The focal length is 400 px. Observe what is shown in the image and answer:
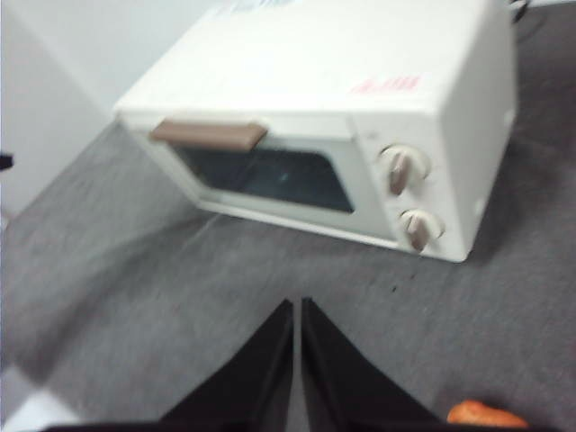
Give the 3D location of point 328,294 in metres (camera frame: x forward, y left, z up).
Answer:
(0.427, -0.036, -0.084)

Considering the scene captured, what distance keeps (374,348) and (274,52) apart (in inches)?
11.38

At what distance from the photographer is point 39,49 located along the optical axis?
51.94 inches

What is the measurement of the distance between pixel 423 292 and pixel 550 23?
1.471 ft

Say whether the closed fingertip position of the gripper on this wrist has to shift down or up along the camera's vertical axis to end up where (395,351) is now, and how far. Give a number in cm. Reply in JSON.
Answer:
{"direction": "down", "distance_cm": 9.3}

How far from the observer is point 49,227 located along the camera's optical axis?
2.413ft

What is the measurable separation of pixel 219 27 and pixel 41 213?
21.41 inches

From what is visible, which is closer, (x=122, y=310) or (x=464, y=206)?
(x=464, y=206)

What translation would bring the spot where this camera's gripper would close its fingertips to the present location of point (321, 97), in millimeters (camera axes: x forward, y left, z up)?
(177, -19, 116)

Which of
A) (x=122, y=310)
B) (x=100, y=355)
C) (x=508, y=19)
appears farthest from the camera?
(x=122, y=310)

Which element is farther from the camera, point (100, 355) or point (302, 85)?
point (100, 355)

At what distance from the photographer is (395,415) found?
0.07m

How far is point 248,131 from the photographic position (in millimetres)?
338

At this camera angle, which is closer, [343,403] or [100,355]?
[343,403]

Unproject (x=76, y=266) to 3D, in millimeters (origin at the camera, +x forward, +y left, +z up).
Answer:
(626, 335, -80)

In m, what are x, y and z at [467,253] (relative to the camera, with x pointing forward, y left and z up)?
(0.361, -0.153, -0.034)

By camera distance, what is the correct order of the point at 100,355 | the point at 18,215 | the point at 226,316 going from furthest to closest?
the point at 18,215
the point at 100,355
the point at 226,316

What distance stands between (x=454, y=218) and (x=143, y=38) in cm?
105.4

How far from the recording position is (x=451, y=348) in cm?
34.8

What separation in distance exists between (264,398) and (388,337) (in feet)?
1.06

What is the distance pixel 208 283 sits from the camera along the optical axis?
0.50m

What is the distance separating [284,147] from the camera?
14.13 inches

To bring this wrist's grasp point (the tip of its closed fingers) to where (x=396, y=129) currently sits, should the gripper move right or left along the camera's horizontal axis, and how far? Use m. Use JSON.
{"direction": "right", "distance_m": 0.067}

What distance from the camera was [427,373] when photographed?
343 mm

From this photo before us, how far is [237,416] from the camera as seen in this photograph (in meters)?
0.07

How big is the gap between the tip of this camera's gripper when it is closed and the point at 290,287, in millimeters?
333

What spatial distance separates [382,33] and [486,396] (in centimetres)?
29.6
